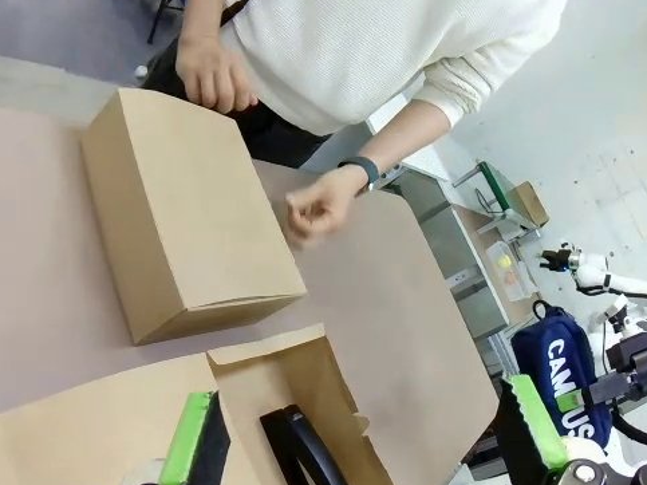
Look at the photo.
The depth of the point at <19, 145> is 0.42m.
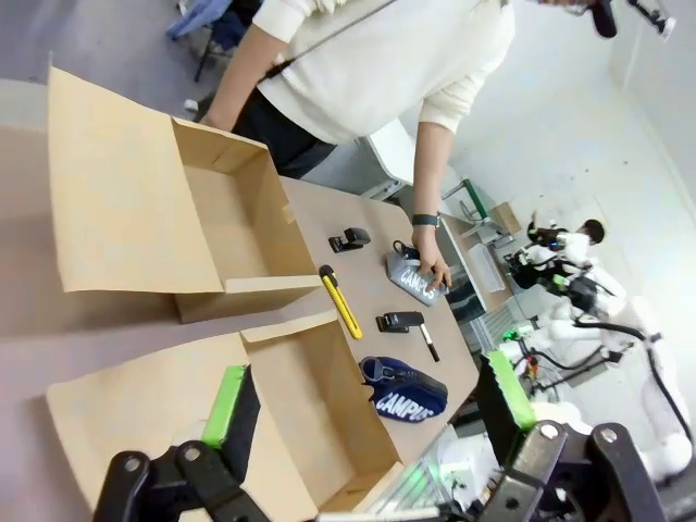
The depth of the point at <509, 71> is 2.51m.
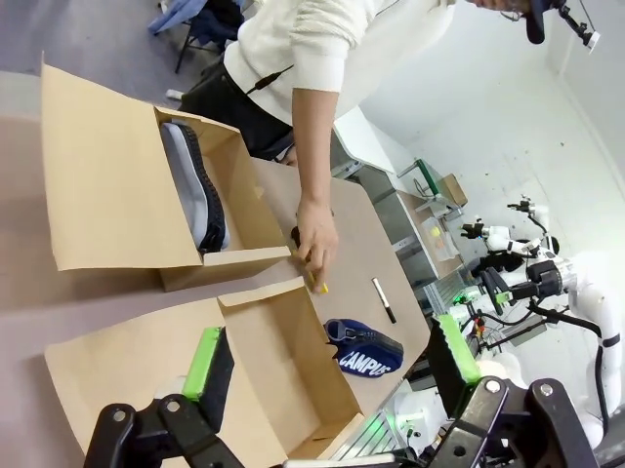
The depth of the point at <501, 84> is 2.93m.
